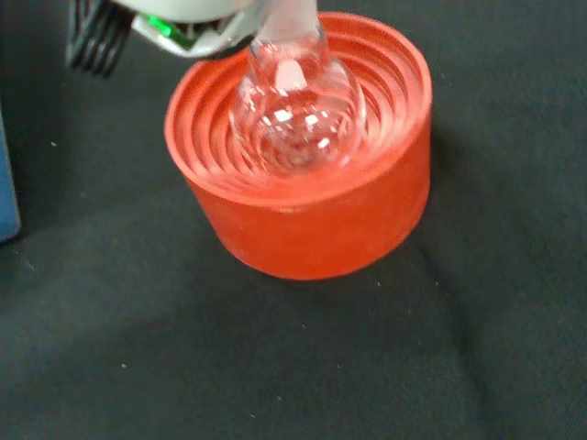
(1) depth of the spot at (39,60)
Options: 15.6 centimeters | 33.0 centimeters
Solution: 33.0 centimeters
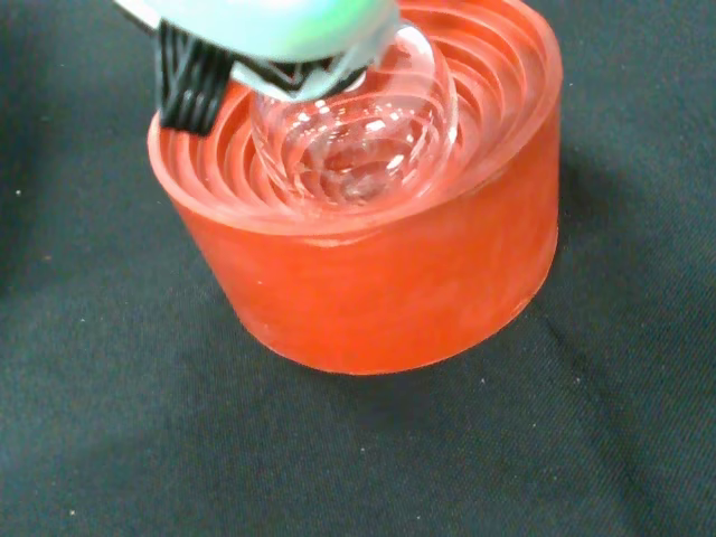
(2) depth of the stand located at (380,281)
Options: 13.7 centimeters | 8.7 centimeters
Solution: 13.7 centimeters
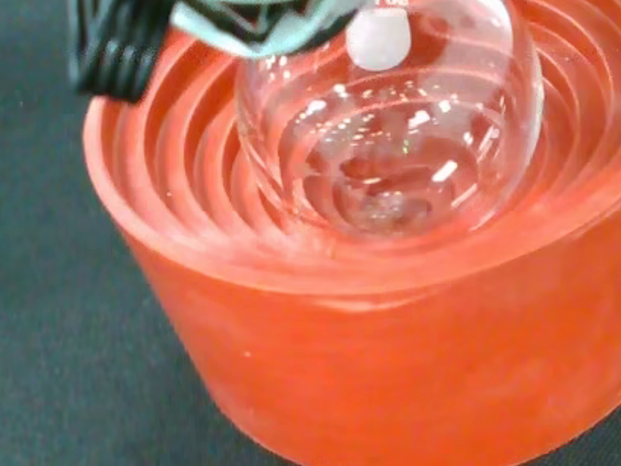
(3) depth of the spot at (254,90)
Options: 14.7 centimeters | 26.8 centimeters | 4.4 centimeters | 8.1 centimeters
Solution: 14.7 centimeters
